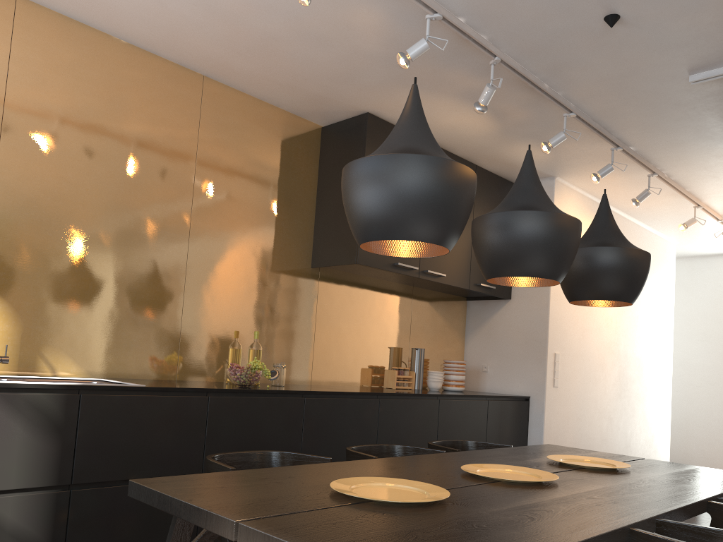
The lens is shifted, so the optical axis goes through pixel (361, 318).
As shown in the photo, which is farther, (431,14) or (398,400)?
(398,400)

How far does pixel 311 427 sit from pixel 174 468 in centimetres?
86

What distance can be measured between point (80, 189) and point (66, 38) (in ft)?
2.61

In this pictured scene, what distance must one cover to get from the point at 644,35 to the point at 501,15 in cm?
74

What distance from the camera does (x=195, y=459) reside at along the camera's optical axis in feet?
10.0

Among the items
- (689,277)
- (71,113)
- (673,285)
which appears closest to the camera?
(71,113)

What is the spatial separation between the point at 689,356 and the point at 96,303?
7.51 metres

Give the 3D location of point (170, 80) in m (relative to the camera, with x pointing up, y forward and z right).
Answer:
(1.42, 3.74, -1.14)

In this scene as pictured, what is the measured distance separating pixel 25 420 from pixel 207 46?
225cm

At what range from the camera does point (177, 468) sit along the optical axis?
117 inches

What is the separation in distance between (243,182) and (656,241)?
5121mm

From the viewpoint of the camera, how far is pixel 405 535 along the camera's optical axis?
1405 mm

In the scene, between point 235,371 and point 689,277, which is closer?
point 235,371

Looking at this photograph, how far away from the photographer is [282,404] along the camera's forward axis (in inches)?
135

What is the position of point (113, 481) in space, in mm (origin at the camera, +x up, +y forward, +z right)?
(-730, 2783, -1106)

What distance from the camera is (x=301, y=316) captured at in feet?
14.6

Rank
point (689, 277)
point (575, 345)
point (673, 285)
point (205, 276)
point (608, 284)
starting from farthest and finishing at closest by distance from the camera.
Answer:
1. point (689, 277)
2. point (673, 285)
3. point (575, 345)
4. point (205, 276)
5. point (608, 284)

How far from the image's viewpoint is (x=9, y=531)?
2.46 meters

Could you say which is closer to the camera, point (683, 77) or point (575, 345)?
point (683, 77)

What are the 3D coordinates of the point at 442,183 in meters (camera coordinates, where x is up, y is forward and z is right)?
(0.37, 1.72, 0.22)

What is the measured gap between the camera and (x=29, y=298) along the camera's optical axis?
3.17 metres

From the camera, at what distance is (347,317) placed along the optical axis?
4.78 m

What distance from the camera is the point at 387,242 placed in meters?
2.05
